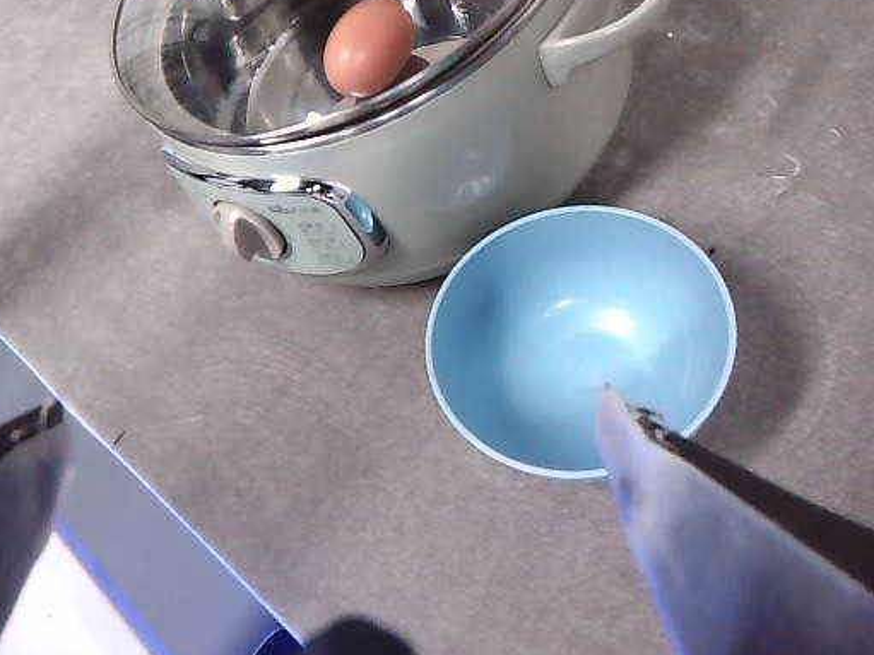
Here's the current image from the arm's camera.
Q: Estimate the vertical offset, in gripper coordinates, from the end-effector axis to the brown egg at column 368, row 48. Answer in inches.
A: up 1.4 in
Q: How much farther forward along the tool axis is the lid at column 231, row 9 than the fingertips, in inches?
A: 14.4 in
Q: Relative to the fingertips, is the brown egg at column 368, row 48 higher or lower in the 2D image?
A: higher
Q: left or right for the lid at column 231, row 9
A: left
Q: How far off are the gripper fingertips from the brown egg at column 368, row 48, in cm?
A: 30.4 cm
